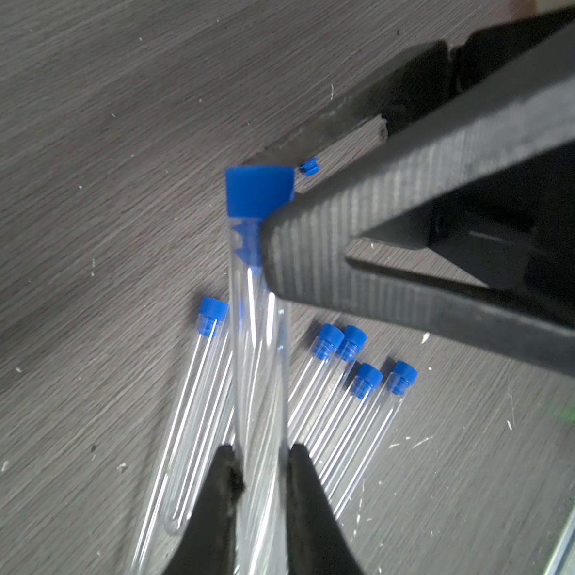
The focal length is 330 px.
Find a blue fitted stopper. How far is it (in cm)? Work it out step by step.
Location: (355, 338)
Endpoints: (344, 360), (358, 328)
Apparent size = sqrt((358 - 344)**2 + (360 - 328)**2) = 35 px
Actual size ~ 2.2 cm
Depth = focal length * actual size / apparent size = 330 * 2.2 / 35 = 20.7 cm
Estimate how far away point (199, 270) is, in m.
0.198
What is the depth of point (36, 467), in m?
0.161
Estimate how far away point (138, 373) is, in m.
0.181
